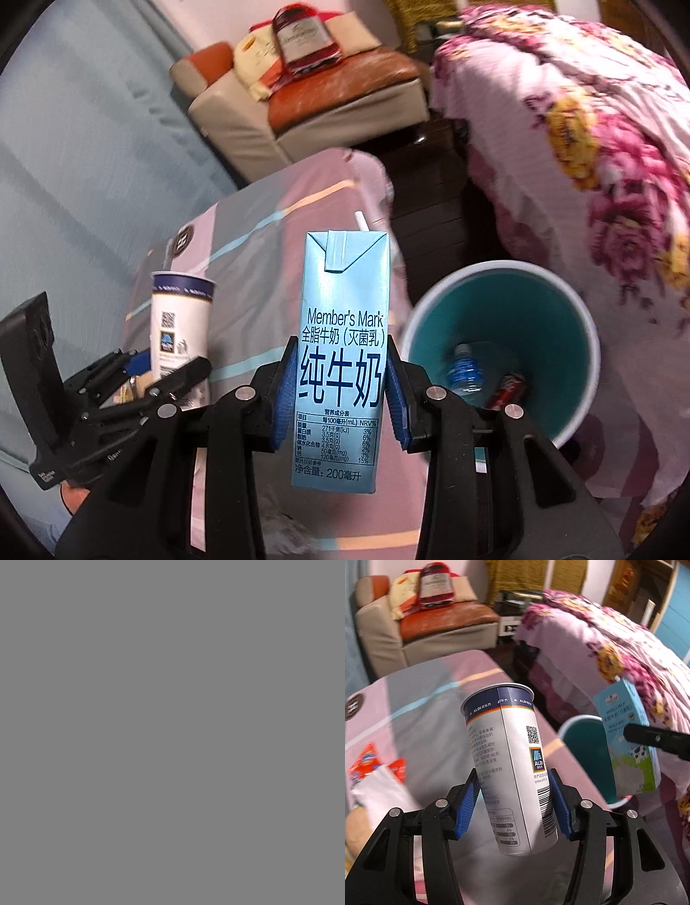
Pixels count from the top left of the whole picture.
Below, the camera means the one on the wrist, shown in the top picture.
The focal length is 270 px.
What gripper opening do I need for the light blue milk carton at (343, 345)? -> Probably around 36mm.
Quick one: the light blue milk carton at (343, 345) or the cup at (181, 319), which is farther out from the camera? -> The cup, I'd say.
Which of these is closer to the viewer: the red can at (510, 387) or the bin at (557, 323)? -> Looks like the bin.
